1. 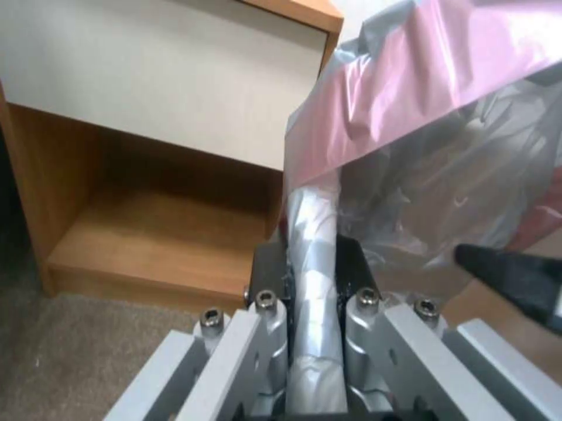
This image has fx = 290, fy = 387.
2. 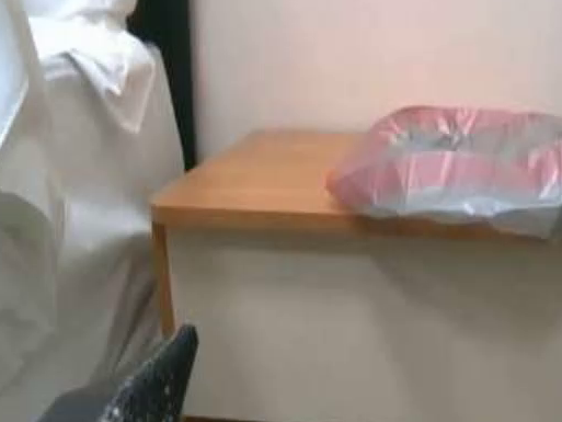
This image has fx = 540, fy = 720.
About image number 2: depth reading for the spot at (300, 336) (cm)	50.0
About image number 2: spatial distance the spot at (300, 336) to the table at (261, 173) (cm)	15.3
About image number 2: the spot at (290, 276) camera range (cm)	49.1
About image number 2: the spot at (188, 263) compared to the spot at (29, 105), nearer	spot at (29, 105)
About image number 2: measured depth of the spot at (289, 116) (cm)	81.2
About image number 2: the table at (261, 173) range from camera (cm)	59.1
